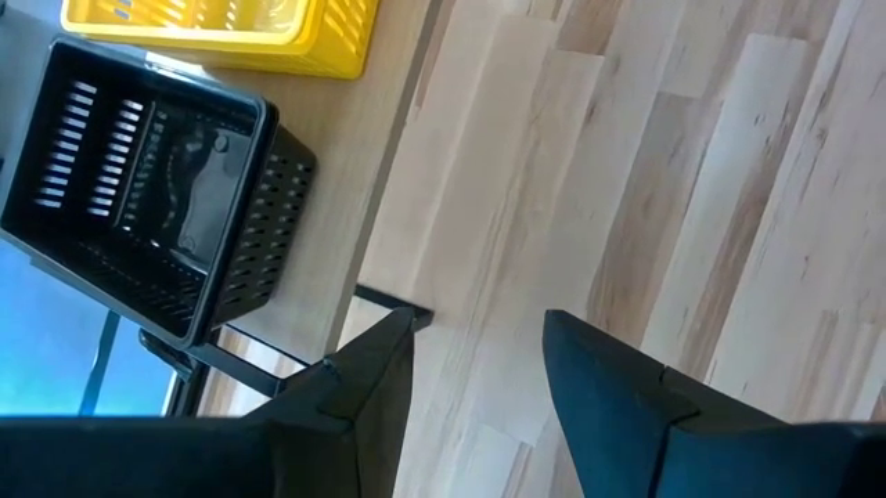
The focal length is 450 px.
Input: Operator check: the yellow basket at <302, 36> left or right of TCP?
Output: Left.
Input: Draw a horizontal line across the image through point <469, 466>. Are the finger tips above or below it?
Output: Above.
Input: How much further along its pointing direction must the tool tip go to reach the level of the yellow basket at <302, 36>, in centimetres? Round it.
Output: 10 cm.
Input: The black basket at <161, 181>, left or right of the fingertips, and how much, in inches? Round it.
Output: Left: 8 in.
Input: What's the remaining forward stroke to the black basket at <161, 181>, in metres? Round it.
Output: 0.19 m.
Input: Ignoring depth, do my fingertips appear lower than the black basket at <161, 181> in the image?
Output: Yes.
